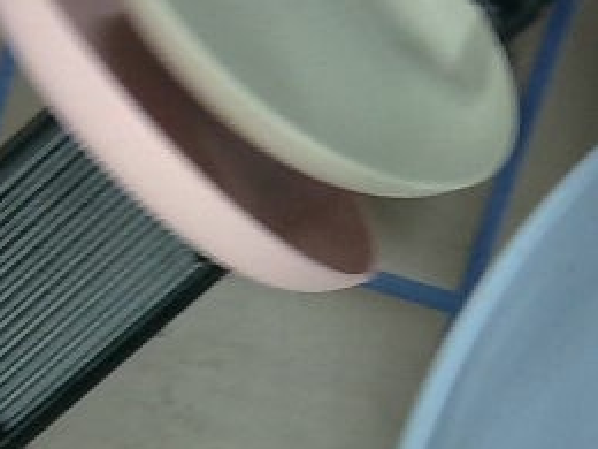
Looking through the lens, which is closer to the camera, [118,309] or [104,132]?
[104,132]

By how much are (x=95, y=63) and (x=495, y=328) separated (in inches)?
6.58

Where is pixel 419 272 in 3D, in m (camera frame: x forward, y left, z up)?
(0.494, -0.056, -0.023)

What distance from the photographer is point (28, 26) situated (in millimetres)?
309

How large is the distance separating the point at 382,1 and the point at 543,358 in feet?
0.99

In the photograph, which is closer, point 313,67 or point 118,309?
point 313,67

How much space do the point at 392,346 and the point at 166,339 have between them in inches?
4.17

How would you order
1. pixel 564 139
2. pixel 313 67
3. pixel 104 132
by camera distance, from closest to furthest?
pixel 104 132
pixel 313 67
pixel 564 139

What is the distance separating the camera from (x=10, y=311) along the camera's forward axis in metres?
0.49

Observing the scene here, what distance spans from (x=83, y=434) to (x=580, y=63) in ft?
0.94

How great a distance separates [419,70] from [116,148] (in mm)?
184

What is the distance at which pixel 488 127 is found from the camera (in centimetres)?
42.9

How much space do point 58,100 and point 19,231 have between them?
19.5 centimetres

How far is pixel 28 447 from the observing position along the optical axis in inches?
19.83

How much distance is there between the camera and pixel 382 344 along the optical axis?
19.47 inches

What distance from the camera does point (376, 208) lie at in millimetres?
495

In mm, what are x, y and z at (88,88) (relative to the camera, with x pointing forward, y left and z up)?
(303, 59, 38)

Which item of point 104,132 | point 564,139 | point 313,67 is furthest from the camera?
point 564,139

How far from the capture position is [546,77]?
48.9cm

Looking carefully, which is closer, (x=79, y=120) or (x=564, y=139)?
(x=79, y=120)

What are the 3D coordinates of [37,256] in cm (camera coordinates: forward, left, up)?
(49.1, 12.1, -1.5)

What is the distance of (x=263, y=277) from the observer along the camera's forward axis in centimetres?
34.1

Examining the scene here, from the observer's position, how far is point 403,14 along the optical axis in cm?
47.1
